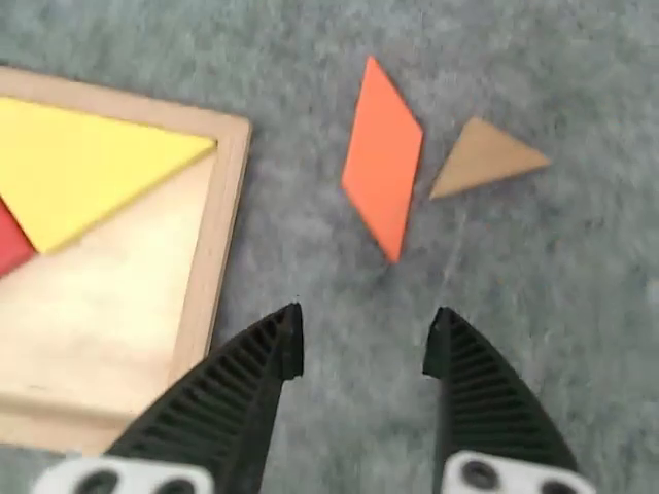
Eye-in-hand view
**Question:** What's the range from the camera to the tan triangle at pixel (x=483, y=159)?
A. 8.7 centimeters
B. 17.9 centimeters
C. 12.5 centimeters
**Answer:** B

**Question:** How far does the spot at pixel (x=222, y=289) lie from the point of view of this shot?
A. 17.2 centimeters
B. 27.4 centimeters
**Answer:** A

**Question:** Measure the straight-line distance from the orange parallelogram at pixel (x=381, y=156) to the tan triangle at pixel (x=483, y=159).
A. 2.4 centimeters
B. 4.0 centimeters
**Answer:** B

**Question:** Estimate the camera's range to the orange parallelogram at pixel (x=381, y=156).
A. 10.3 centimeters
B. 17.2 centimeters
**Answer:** B

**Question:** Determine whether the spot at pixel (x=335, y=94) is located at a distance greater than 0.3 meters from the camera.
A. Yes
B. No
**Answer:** B

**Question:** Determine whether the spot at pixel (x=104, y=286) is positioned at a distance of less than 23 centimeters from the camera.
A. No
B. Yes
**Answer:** B

